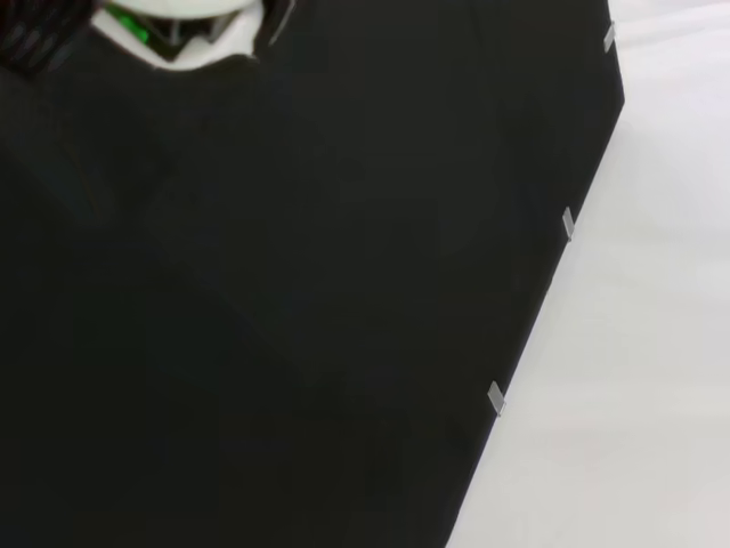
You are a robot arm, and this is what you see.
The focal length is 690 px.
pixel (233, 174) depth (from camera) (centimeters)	41.9
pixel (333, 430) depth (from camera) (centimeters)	53.1
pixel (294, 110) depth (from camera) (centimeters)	45.6
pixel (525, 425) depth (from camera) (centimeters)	76.0
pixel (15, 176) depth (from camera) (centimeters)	31.3
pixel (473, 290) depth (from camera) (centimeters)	70.2
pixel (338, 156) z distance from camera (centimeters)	49.8
